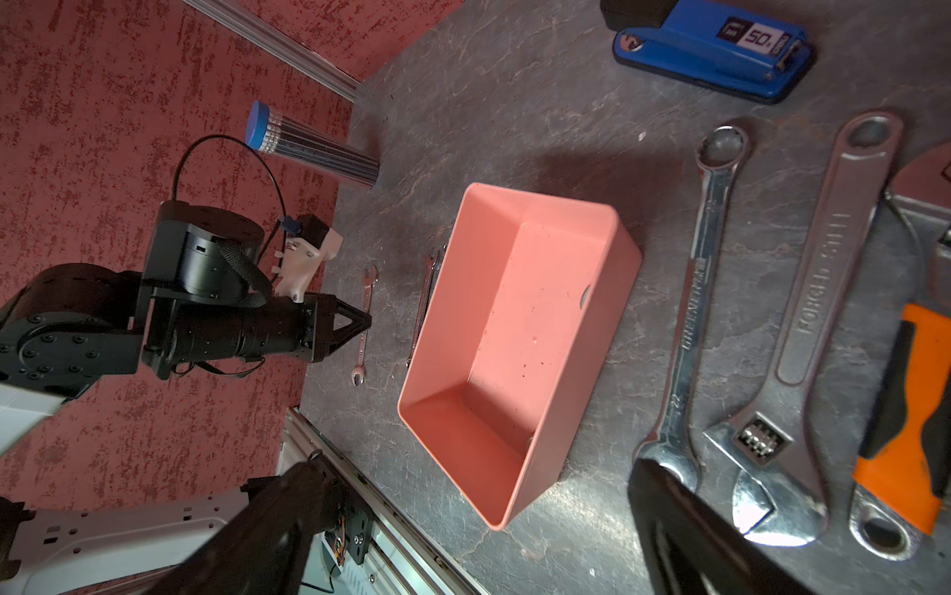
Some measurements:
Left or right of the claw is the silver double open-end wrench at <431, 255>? left
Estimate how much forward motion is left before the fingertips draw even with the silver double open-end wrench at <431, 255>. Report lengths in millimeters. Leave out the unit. 394
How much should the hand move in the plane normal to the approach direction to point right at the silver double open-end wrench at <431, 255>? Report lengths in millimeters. left 59, down 84
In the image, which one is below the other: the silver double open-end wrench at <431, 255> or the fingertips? the fingertips
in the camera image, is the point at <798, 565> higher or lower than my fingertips lower
